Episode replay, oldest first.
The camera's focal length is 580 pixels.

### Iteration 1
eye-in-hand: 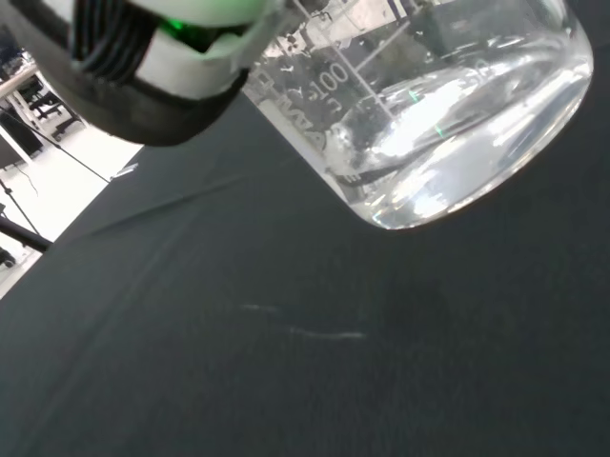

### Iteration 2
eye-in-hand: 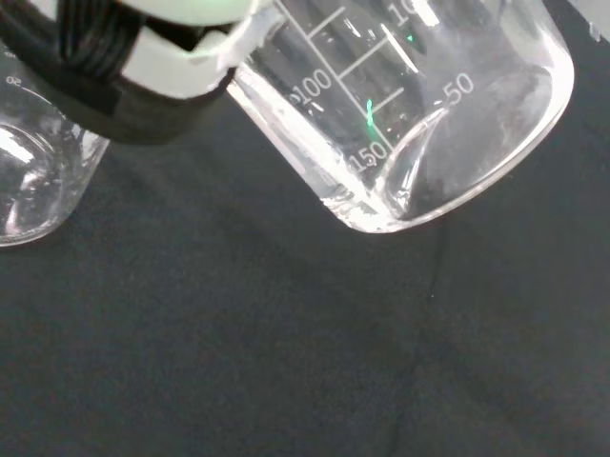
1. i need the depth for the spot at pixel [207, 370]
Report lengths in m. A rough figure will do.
0.22 m
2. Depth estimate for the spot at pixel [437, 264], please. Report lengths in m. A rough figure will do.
0.34 m
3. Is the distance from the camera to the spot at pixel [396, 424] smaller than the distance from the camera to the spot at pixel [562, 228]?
yes
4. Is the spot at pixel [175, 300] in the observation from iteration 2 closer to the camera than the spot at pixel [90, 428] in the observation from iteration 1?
yes
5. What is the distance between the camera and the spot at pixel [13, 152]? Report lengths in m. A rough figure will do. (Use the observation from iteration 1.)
4.37 m
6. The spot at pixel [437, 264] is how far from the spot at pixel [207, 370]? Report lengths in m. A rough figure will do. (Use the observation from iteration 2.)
0.16 m
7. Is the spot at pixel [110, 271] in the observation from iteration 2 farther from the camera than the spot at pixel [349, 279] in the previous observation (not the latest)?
no
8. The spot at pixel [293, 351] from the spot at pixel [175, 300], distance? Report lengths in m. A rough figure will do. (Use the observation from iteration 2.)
0.06 m
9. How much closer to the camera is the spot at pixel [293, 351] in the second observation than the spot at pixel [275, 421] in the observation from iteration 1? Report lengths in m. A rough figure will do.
0.06 m
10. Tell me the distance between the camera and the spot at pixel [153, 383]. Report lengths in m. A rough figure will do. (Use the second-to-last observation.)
0.39 m
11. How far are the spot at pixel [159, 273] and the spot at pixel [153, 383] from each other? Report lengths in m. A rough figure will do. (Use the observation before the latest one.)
0.15 m
